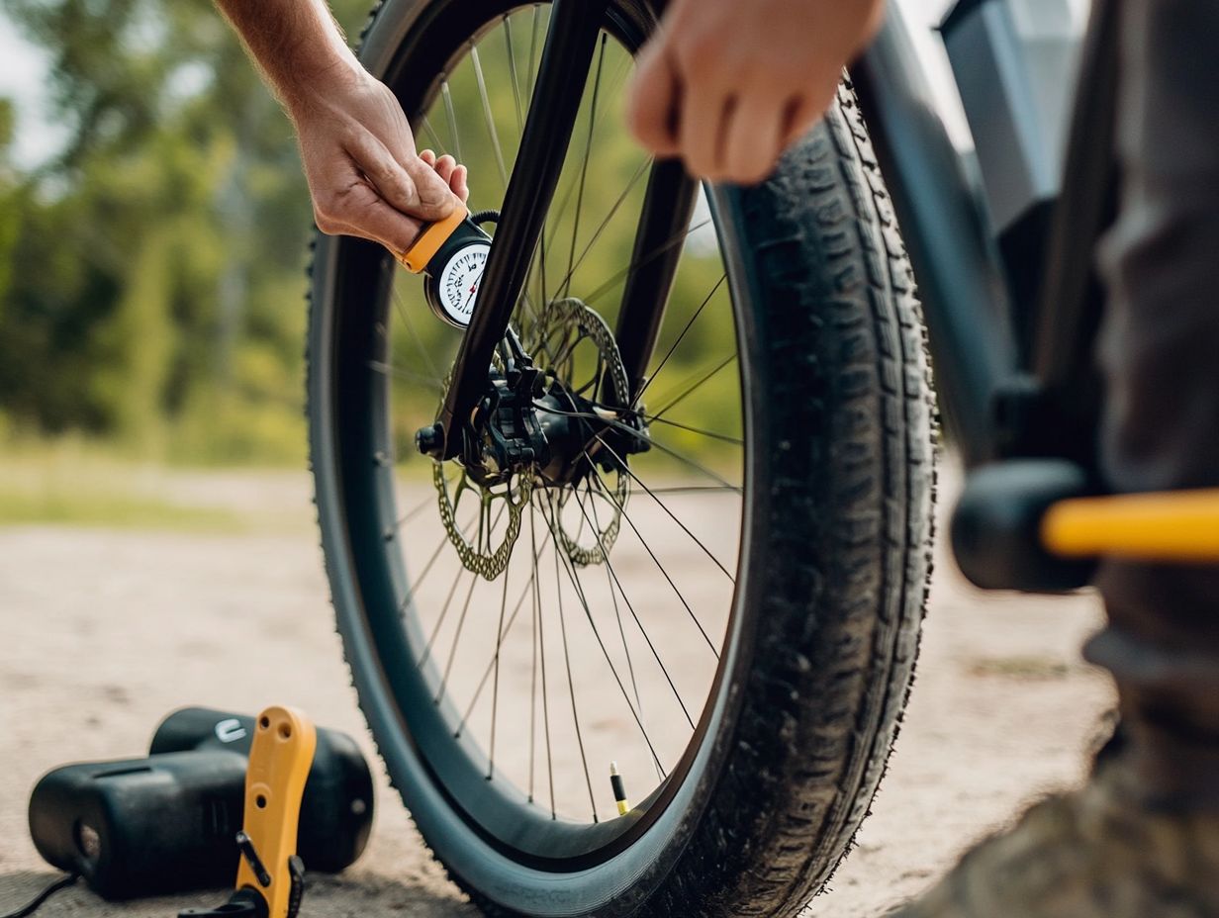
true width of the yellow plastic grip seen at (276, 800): 3.3 centimetres
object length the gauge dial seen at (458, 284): 5.2 centimetres
